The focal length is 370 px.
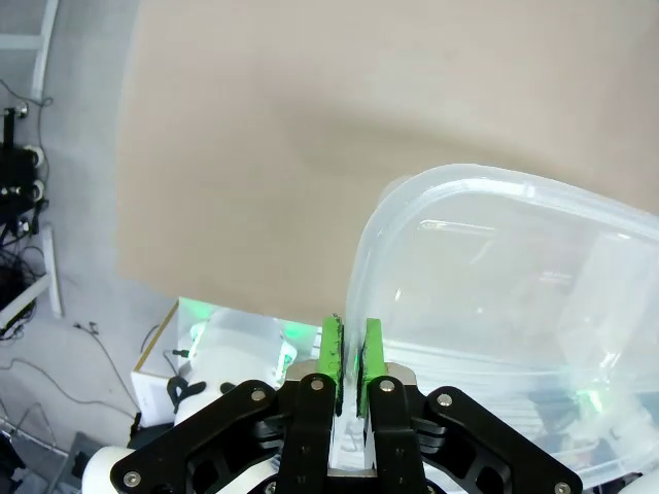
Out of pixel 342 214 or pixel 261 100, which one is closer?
pixel 261 100

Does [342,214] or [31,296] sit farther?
[31,296]

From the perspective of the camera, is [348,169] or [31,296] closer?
[348,169]

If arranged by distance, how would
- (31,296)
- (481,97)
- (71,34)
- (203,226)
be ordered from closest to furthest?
(481,97) → (203,226) → (71,34) → (31,296)

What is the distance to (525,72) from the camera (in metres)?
0.326

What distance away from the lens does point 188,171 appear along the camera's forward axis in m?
0.377

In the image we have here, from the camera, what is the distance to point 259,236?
0.407m

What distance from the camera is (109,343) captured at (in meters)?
1.618

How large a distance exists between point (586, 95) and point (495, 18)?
0.460 ft

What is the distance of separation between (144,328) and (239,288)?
4.608ft

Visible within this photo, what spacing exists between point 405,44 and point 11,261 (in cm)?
197.3

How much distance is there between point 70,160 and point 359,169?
1.418m

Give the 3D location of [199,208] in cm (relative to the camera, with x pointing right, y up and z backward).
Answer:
(-14.4, 4.9, -39.4)

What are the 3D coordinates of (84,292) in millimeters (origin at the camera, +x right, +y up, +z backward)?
(-1153, -190, -1495)

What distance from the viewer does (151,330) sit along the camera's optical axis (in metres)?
1.577

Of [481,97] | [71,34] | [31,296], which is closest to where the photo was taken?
[481,97]

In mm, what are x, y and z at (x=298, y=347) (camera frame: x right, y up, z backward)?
(-54, -162, -625)

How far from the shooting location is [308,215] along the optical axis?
397mm

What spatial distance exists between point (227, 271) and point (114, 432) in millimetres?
2235

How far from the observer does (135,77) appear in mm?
333

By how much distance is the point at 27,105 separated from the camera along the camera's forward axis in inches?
44.08

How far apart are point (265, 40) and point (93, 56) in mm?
1242

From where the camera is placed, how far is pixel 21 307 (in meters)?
1.221
